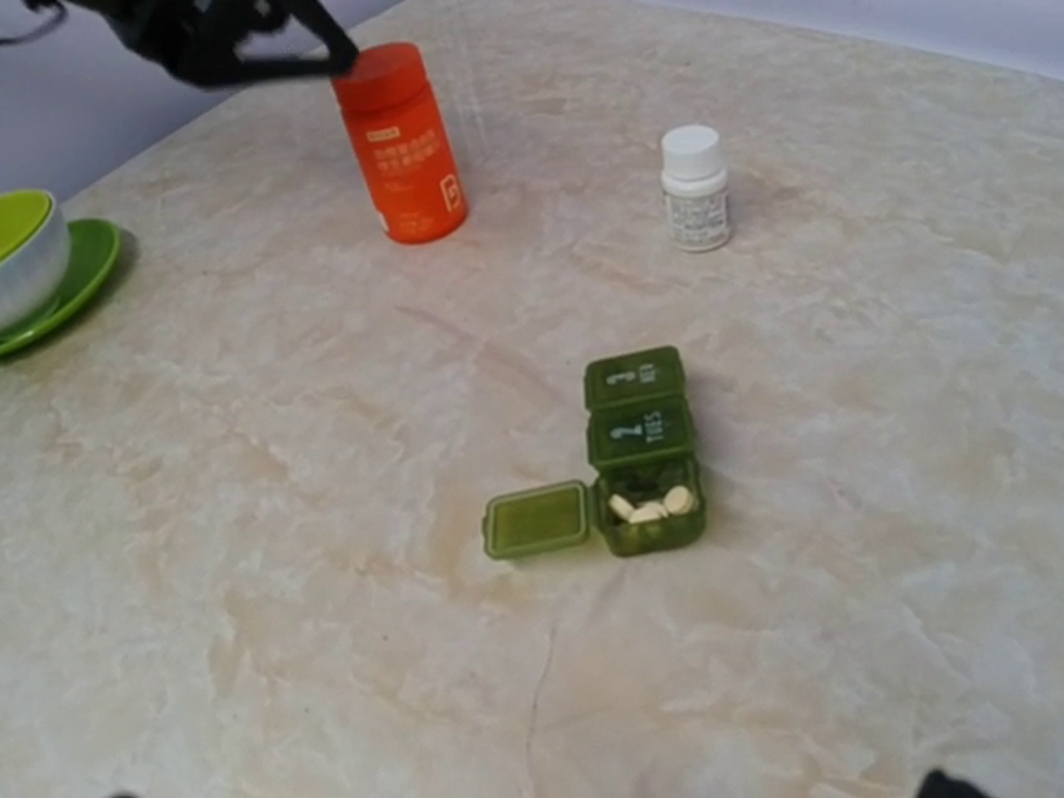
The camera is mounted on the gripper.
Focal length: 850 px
### Would you mind estimating how wide the small white bottle is? Answer in cm.
3.2

### Find the distance between the small white bottle located at (695, 173) and the bowl located at (35, 261). Answer in cm.
39.5

### I'm curious how long the small white bottle is. Answer in cm.
6.4

### Depth of the small white bottle from the viewer? Answer in cm.
40.5

